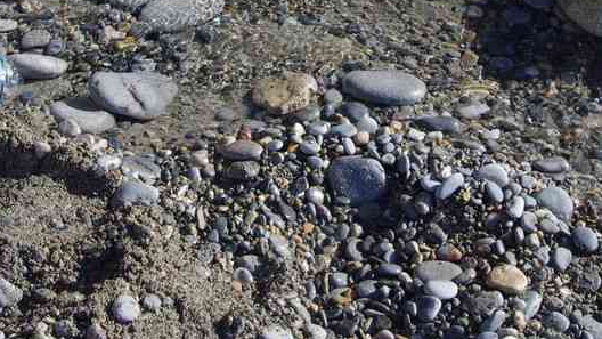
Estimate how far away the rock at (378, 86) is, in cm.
231.6
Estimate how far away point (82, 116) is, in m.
2.244
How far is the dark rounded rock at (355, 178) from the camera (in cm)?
209.7
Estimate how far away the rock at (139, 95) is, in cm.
220.9
